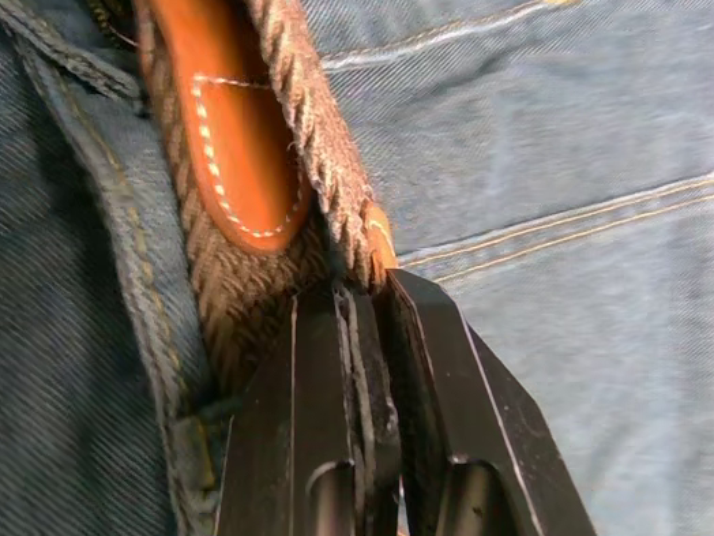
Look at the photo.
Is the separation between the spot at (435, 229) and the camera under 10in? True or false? true
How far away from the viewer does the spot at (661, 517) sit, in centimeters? 20.0cm
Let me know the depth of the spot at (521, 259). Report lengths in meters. 0.176m
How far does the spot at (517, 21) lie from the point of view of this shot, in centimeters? 17.8cm
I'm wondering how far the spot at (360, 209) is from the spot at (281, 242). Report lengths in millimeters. 15mm
